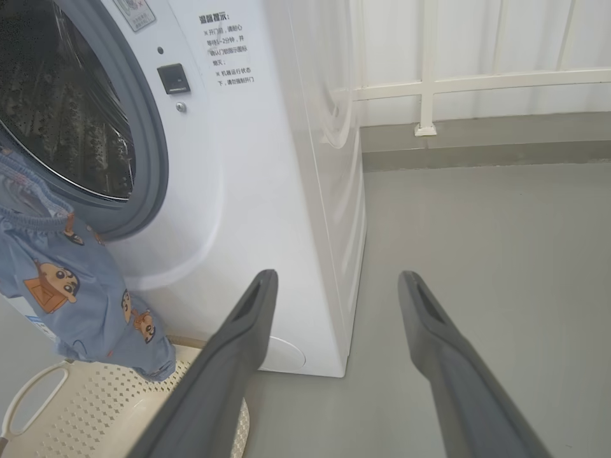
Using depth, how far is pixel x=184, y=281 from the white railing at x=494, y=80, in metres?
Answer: 1.027 metres or so.
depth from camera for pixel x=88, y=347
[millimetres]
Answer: The camera is 345 millimetres from pixel x=88, y=347.
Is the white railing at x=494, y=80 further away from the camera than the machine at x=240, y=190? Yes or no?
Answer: Yes.
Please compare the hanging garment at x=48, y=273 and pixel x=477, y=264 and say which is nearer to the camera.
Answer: The hanging garment at x=48, y=273 sits closer.
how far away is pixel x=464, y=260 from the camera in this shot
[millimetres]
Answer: Somewhere near 636 millimetres.
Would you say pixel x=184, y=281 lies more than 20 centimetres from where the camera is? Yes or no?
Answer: Yes.
